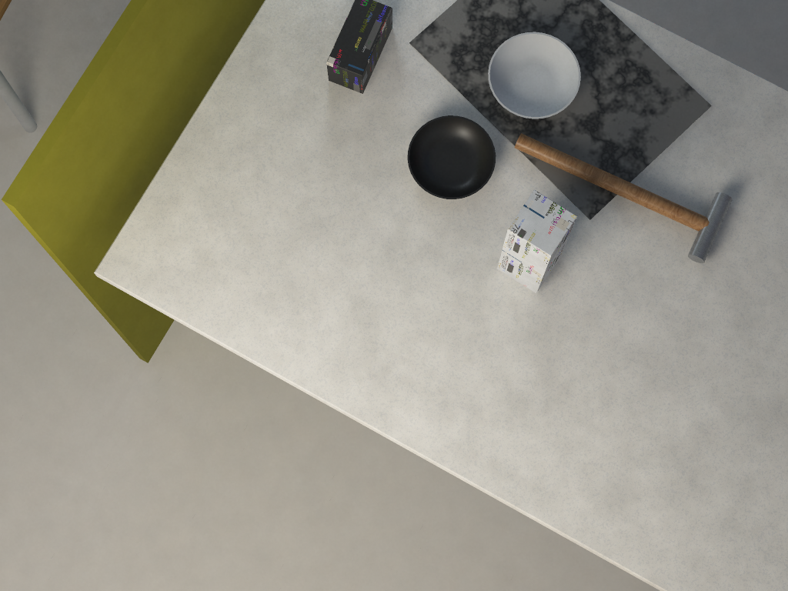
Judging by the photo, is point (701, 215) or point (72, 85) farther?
point (72, 85)

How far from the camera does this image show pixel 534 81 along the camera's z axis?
2.32m

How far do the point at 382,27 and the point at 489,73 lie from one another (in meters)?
0.18

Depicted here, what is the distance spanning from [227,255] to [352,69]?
342 mm

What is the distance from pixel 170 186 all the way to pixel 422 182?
39.0cm

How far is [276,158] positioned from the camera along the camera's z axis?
7.527 feet

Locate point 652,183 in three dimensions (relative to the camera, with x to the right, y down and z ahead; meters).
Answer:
(0.401, -0.173, 2.284)

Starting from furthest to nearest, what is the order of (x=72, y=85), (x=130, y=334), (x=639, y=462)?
(x=72, y=85) → (x=130, y=334) → (x=639, y=462)

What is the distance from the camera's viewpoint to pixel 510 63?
2321 millimetres

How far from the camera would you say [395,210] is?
2.27 metres

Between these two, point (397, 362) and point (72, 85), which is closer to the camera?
point (397, 362)

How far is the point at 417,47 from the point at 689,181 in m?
0.47

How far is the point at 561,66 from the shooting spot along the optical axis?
2316 millimetres

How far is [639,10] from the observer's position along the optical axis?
3.23m

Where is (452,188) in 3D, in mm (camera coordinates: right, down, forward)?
(90, -164, 2274)

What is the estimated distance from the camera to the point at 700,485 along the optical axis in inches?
85.60

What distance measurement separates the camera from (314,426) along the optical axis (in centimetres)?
301.8
